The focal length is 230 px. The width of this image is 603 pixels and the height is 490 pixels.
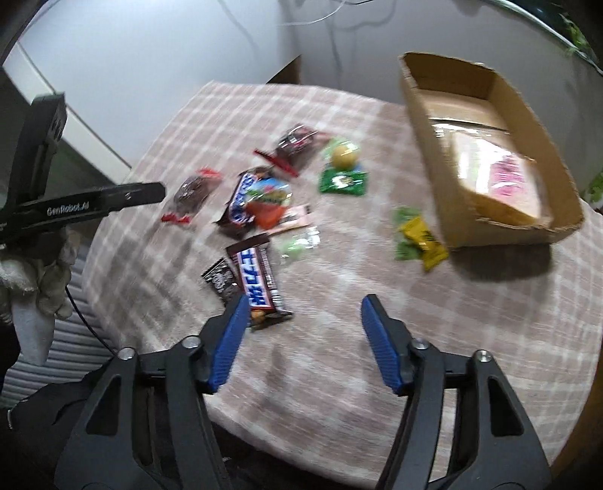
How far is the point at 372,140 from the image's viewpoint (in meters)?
0.24

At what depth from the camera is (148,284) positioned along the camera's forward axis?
222 millimetres

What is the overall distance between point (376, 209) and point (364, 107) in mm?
153

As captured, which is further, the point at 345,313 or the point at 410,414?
the point at 345,313

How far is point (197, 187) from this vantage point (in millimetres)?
236

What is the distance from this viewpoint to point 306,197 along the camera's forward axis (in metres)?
0.23

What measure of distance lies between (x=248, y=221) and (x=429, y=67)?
0.32 meters

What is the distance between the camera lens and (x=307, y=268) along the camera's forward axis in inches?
7.76

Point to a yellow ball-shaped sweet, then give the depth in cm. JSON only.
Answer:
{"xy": [345, 155], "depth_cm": 21.7}

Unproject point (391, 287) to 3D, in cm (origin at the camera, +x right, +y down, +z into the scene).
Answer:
(7.2, 4.0, 17.7)

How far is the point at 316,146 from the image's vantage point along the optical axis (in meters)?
0.25

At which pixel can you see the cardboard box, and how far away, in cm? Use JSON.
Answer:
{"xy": [430, 151], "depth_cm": 18.3}

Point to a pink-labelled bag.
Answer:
(505,177)

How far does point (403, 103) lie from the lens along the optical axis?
1.949 feet

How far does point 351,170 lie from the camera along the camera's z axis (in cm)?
22.4

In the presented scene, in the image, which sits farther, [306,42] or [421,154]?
[306,42]

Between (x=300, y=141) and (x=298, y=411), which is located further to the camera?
(x=300, y=141)

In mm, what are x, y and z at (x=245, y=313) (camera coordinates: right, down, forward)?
(-27, 35, 102)

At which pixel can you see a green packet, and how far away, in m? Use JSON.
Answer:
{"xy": [341, 183], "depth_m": 0.218}

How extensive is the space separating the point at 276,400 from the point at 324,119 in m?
0.30

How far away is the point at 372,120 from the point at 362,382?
27.8 centimetres
